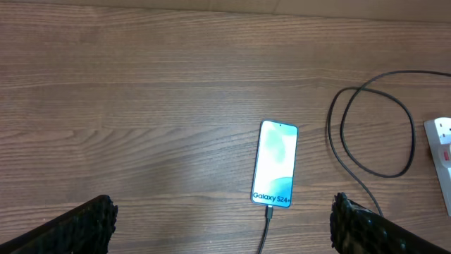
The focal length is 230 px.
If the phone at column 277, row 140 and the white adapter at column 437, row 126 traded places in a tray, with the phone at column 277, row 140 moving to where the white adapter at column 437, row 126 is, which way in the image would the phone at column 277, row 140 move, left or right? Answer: Right
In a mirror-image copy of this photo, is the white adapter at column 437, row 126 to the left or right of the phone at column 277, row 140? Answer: Left
